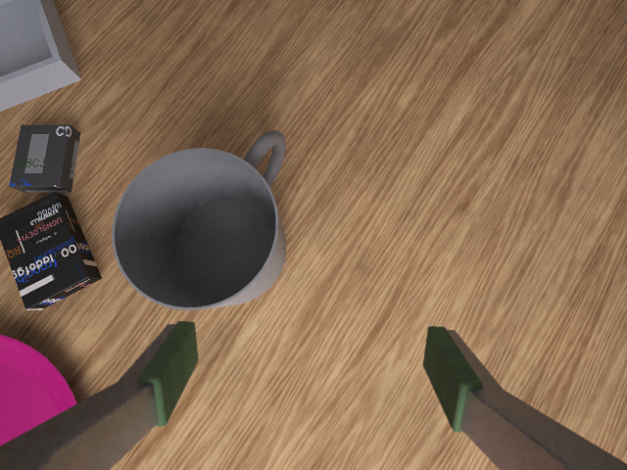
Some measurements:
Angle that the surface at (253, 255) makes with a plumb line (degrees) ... 90
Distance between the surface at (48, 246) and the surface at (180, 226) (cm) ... 9.8
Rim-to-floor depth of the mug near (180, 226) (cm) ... 8.0
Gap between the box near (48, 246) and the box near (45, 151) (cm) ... 0.4
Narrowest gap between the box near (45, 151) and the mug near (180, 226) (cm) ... 9.9
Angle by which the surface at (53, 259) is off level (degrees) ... 0
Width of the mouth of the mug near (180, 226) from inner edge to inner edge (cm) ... 9.3
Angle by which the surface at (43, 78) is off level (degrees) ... 90
